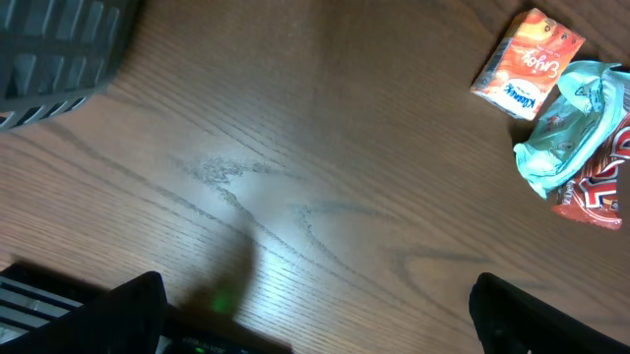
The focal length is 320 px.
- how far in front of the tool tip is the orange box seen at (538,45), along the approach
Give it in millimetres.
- 202 millimetres
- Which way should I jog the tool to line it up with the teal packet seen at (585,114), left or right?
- right
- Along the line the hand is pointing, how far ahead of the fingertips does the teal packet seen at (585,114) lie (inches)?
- 7.6 inches
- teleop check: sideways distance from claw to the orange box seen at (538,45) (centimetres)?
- 17.7 centimetres right
